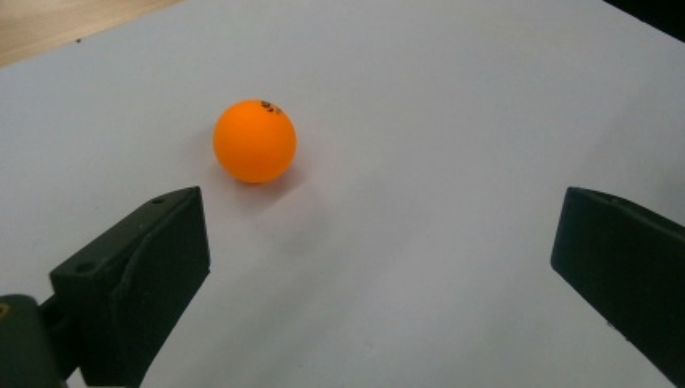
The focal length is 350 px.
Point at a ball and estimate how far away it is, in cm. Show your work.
Location: (254, 141)
Opposite edges: (214, 141), (296, 141)
Apparent size = 296 - 214 = 82 px
True size ≈ 3.9 cm
Distance = focal length * true size / apparent size = 350 * 3.9 / 82 = 16.6 cm
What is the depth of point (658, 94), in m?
0.275
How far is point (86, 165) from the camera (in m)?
0.181
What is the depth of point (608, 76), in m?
0.279
